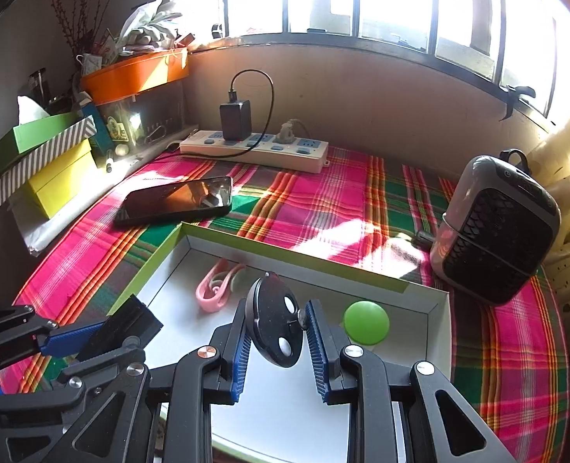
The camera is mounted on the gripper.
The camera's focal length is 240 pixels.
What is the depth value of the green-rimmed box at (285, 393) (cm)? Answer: 13
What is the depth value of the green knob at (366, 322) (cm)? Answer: 14
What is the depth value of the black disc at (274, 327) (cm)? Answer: 9
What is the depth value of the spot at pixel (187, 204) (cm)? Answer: 27
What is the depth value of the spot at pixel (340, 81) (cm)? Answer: 37
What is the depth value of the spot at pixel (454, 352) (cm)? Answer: 15
